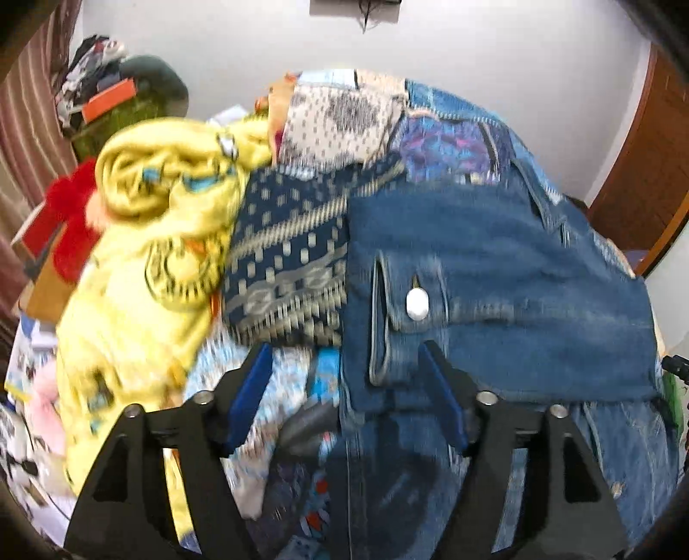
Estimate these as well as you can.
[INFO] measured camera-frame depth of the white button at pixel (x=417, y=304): 17.9 cm
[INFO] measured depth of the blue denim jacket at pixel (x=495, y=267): 20.8 cm
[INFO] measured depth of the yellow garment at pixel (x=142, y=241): 23.5 cm
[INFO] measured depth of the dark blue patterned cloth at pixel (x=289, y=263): 23.6 cm
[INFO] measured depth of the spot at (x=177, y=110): 104.7 cm
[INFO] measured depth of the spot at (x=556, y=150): 125.0 cm
